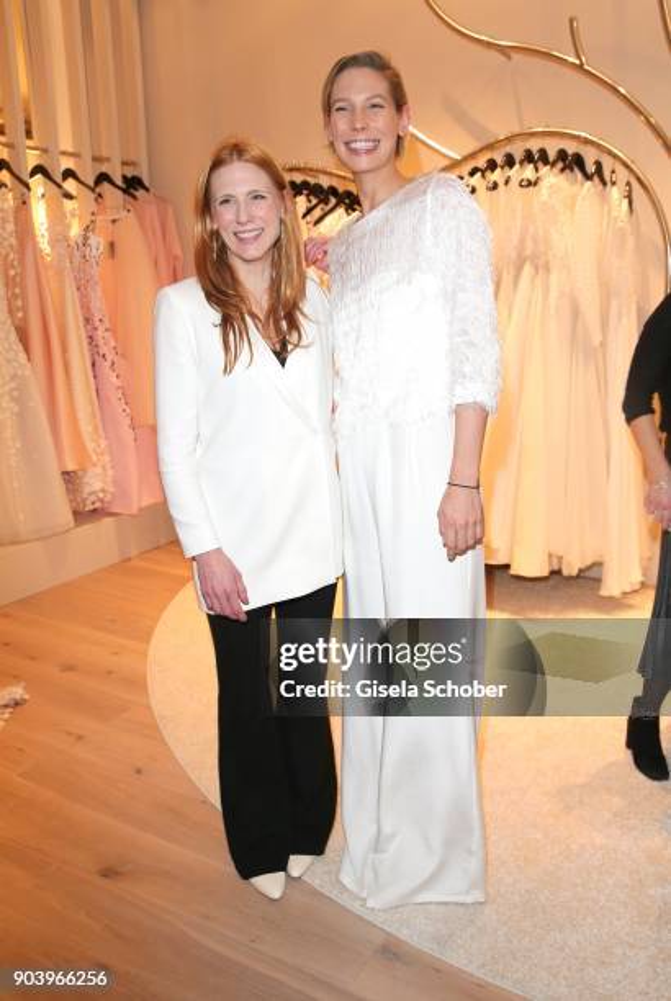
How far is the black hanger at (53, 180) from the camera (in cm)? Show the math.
Opposite edges: (28, 174), (74, 197)
Physical size: about 22.2 cm
Apparent size = sqrt((74 - 28)^2 + (197 - 174)^2) = 51 px
Focal length: about 810 px
Depth = focal length * physical size / apparent size = 810 * 22.2 / 51 = 352.6 cm
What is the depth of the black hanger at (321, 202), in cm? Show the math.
Opposite edges: (304, 199), (339, 199)
Physical size: about 15.4 cm
Apparent size = 339 - 304 = 35 px
Depth = focal length * physical size / apparent size = 810 * 15.4 / 35 = 356.4 cm
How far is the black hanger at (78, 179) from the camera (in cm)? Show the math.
Opposite edges: (61, 179), (95, 188)
Physical size: about 16.0 cm
Apparent size = sqrt((95 - 61)^2 + (188 - 179)^2) = 35 px
Depth = focal length * physical size / apparent size = 810 * 16.0 / 35 = 370.3 cm
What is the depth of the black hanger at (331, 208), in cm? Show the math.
Opposite edges: (310, 208), (352, 208)
Physical size: about 18.5 cm
Apparent size = 352 - 310 = 42 px
Depth = focal length * physical size / apparent size = 810 * 18.5 / 42 = 356.8 cm
